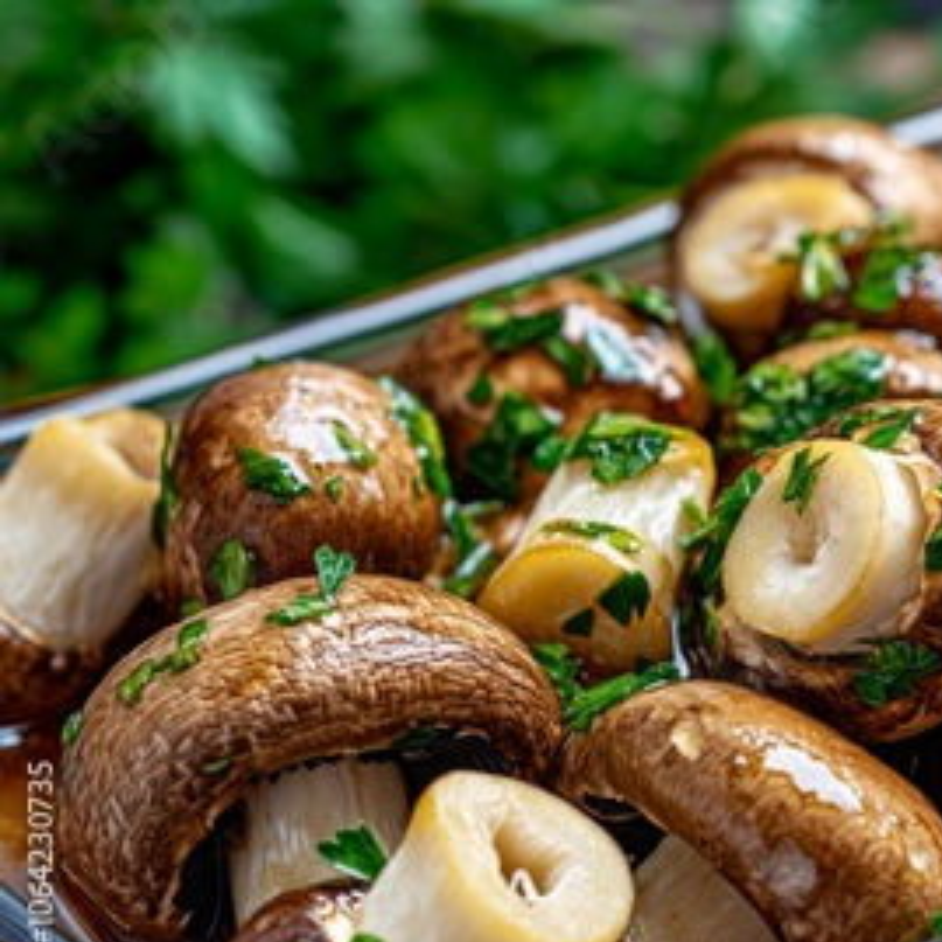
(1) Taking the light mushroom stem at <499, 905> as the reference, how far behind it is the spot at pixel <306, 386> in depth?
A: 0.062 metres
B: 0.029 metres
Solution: A
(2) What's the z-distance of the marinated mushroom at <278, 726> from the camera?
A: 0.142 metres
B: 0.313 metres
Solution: B
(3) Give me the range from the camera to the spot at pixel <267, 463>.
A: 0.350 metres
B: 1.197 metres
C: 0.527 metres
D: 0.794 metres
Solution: A
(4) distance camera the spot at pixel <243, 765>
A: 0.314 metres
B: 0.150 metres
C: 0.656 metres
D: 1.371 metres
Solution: A
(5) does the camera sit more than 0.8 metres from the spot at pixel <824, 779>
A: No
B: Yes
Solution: A
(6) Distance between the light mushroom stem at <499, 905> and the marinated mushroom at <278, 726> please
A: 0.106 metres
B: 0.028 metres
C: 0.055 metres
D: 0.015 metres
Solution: B
